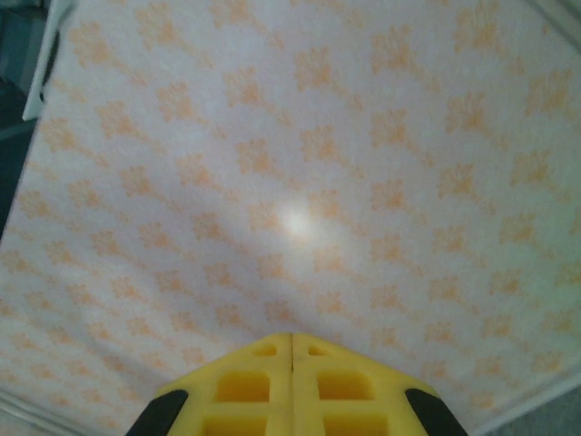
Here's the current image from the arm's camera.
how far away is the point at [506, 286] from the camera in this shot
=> The estimated depth of the point at [506, 286] from the camera is 55.4cm.
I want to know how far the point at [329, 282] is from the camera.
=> Measured from the camera, the point at [329, 282] is 58.6cm away.
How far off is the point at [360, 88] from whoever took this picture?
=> From where the picture was taken, the point at [360, 88] is about 43.9cm away.
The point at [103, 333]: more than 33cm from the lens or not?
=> yes
